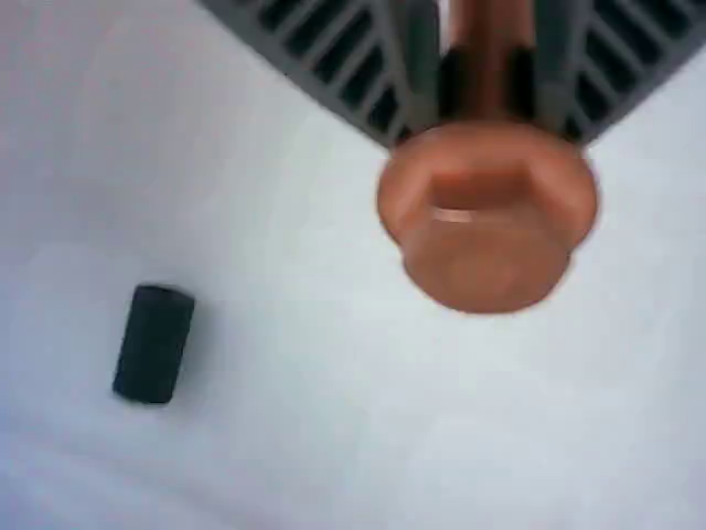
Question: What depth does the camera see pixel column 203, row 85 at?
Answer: 29.6 centimeters

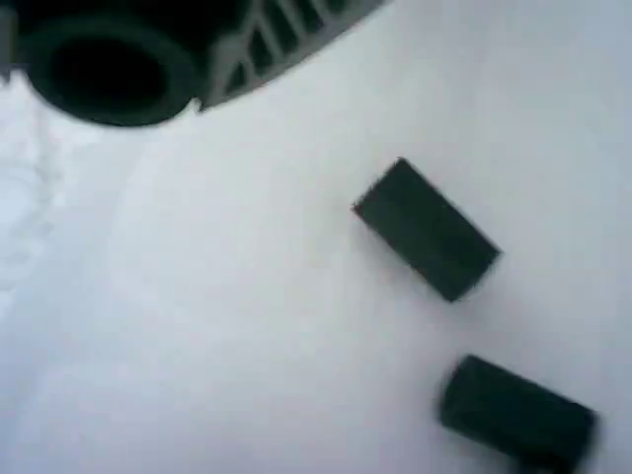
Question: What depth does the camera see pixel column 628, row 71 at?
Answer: 23.7 centimeters

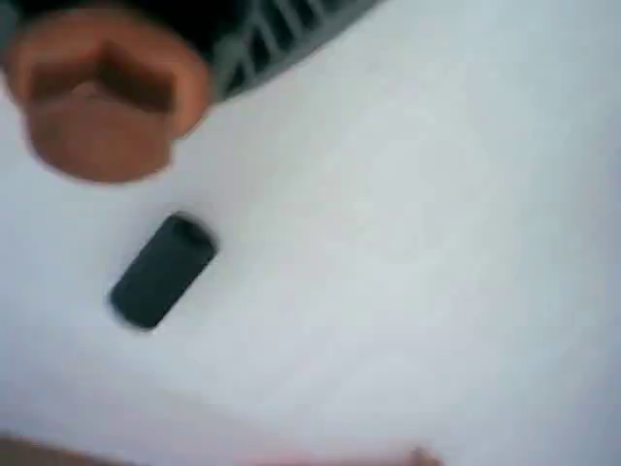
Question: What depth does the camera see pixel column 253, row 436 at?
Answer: 24.0 centimeters

